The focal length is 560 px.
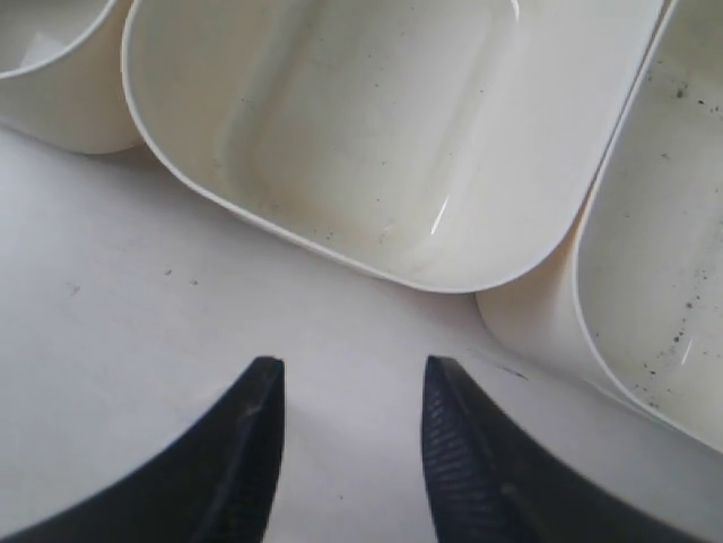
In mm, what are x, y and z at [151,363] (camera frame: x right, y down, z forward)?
(-118, 66, 319)

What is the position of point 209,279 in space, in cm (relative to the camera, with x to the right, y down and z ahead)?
(-8.8, 1.9, 32.7)

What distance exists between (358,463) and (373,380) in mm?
48

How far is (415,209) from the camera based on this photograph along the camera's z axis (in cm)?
34.7

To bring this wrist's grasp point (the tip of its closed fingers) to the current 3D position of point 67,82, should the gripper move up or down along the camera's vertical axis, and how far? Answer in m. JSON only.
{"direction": "up", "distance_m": 0.093}

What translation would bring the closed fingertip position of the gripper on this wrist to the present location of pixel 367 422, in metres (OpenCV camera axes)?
(0.005, 0.072, 0.212)

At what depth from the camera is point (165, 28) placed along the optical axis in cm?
21.2

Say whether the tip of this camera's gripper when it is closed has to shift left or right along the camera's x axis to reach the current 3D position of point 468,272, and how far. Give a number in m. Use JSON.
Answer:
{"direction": "right", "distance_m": 0.050}

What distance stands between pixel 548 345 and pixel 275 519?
0.188 m

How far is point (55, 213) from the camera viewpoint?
0.319m

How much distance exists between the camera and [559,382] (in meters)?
0.351

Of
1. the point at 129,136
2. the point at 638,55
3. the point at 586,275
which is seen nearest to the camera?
the point at 638,55

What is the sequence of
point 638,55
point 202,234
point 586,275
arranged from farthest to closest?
point 586,275 → point 202,234 → point 638,55

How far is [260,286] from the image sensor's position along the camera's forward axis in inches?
13.03

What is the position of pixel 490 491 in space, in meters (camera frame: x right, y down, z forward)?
(0.017, 0.031, 0.072)

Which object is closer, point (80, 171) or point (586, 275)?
point (80, 171)

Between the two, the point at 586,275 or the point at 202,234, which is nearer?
the point at 202,234

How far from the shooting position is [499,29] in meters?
0.364

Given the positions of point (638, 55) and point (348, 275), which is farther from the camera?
point (348, 275)

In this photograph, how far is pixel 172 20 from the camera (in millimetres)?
217

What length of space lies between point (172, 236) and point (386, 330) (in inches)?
5.47

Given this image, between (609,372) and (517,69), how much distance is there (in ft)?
0.718

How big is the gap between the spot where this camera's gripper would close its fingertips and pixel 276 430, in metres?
0.021

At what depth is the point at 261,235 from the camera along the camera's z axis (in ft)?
1.094

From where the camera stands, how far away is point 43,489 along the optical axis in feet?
1.005

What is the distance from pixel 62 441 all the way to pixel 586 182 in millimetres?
298
